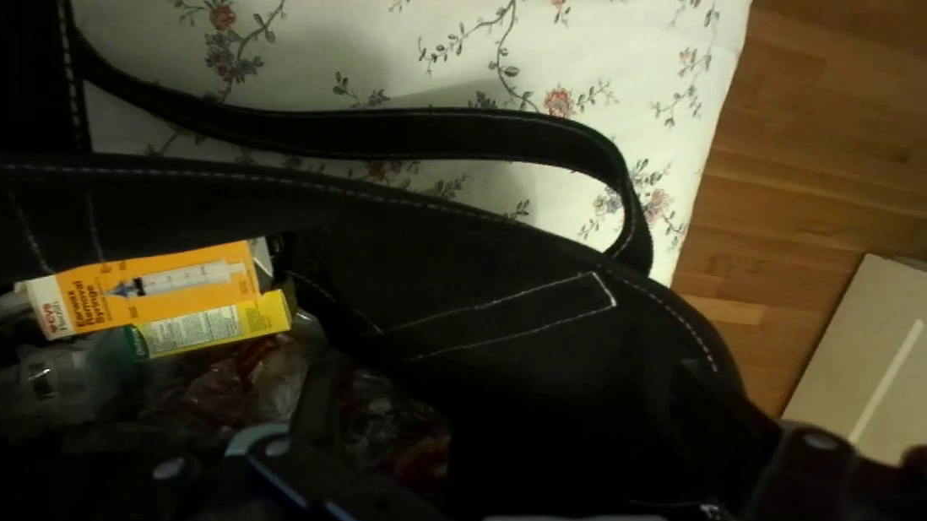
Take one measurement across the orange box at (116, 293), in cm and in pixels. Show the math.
Real span ≈ 13.4 cm
Endpoints: (34, 308), (255, 268)
Apparent span = sqrt((255 - 34)^2 + (308 - 268)^2) = 225 px
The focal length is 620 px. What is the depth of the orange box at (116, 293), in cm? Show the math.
Distance = focal length * real span / apparent span = 620 * 13.4 / 225 = 36.9 cm
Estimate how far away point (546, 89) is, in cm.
47.0
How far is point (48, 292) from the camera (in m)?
0.366
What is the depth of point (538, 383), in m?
0.367
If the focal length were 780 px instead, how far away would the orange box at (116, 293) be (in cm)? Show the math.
Distance = focal length * real span / apparent span = 780 * 13.4 / 225 = 46.5 cm
